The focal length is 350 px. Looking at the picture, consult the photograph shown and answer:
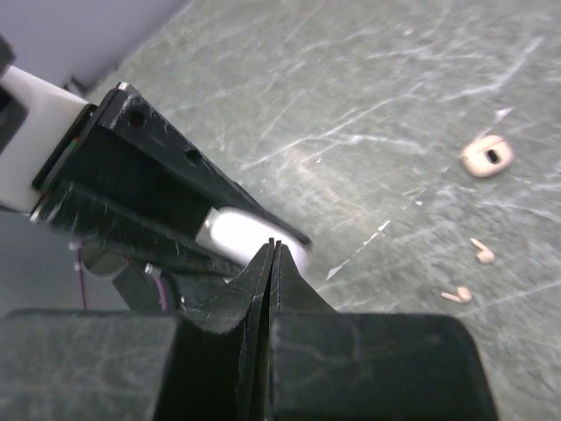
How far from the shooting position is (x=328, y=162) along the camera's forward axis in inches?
18.66

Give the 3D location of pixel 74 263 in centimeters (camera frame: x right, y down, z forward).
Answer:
(-31.4, 8.1, 50.7)

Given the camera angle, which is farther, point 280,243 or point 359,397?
point 280,243

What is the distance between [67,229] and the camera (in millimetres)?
151

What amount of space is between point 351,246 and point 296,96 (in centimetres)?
23.6

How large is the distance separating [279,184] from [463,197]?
0.779 ft

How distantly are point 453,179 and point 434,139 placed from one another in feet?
0.20

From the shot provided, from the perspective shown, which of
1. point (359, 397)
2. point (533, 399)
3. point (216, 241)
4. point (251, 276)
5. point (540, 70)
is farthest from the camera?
point (540, 70)

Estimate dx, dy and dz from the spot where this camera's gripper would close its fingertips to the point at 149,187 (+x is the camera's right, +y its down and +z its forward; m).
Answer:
(-0.071, -0.030, 0.042)

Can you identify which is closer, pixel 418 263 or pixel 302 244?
pixel 302 244

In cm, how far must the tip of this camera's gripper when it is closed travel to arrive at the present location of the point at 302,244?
4.9

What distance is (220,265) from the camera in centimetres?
18.2

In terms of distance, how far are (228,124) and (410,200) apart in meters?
0.28

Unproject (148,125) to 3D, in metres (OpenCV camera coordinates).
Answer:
(-0.067, -0.040, 0.167)

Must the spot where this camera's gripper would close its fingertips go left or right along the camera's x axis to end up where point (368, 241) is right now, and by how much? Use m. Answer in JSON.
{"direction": "right", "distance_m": 0.109}

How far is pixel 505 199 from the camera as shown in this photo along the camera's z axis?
1.368 ft

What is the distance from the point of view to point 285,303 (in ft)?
0.27

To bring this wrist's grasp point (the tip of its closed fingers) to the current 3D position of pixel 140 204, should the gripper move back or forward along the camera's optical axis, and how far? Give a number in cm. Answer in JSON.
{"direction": "forward", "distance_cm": 4.0}

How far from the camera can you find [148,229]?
17.2cm

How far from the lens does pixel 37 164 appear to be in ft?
0.51

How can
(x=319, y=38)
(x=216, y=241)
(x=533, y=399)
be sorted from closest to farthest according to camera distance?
(x=216, y=241)
(x=533, y=399)
(x=319, y=38)

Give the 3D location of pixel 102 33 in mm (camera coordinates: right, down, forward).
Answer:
(-309, -294, 573)

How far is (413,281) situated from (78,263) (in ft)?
1.53

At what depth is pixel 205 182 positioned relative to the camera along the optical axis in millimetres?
182

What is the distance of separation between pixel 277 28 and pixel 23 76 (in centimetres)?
47.4

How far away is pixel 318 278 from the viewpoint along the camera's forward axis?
438 mm

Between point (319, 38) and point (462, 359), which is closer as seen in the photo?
point (462, 359)
